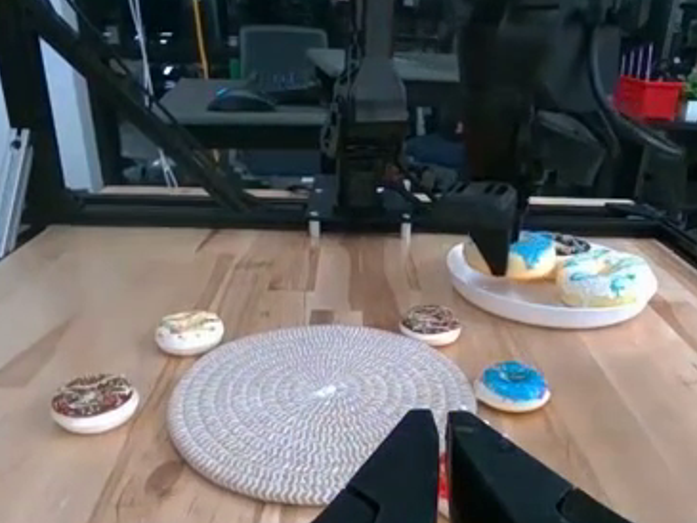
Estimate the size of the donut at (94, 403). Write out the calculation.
True size: about 5.0 cm
Edges: (52, 403), (138, 403)
Apparent size = 138 - 52 = 86 px
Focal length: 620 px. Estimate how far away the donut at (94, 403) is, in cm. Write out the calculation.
Distance = focal length * true size / apparent size = 620 * 5.0 / 86 = 36.0 cm
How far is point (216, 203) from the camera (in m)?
0.754
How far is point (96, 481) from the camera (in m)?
0.333
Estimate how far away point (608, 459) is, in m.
0.369
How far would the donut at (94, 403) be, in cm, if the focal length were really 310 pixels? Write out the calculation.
Distance = focal length * true size / apparent size = 310 * 5.0 / 86 = 18.0 cm
